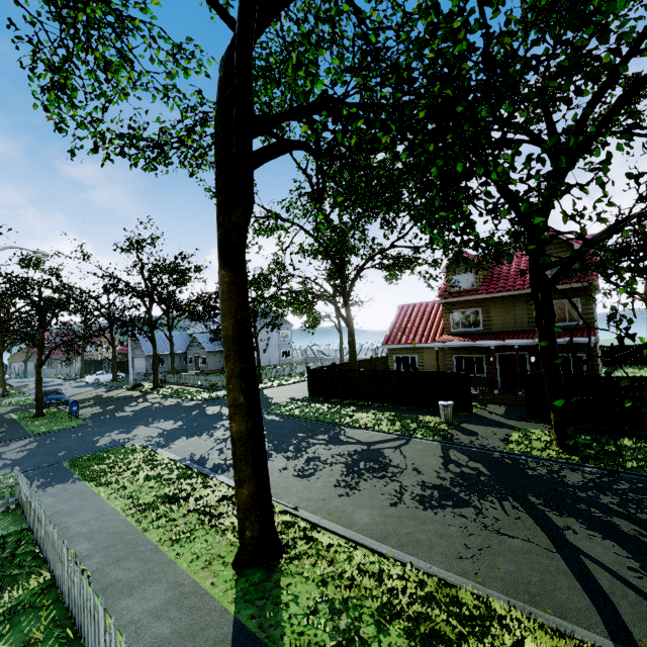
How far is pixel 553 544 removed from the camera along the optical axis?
655 centimetres

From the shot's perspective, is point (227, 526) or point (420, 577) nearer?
point (420, 577)

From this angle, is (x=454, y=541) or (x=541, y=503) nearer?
(x=454, y=541)

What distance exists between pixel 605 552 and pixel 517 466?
13.4 feet

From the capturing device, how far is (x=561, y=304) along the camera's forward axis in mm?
18078

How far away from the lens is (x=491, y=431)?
1359 cm

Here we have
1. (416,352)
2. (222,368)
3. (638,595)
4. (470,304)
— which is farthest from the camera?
(222,368)

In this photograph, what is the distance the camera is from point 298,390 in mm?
27703

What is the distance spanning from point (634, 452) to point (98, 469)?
61.0ft

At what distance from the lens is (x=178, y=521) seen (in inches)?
320

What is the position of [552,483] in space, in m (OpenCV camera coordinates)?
(6.39, 4.47, 9.03)

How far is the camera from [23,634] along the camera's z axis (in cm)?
501

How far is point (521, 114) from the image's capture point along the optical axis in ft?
17.5

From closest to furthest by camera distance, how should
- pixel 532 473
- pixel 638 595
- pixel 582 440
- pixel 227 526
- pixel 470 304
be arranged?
pixel 638 595 → pixel 227 526 → pixel 532 473 → pixel 582 440 → pixel 470 304

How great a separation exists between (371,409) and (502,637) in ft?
44.5

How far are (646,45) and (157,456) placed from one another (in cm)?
1719

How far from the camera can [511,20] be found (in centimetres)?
428

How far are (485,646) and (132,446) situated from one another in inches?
594

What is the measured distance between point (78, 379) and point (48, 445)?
147ft

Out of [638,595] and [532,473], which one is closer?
[638,595]

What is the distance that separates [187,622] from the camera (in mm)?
5098

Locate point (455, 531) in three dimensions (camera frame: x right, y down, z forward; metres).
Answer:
(2.93, 4.61, 7.18)

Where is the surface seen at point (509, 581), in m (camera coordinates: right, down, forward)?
(3.26, 4.54, 5.68)
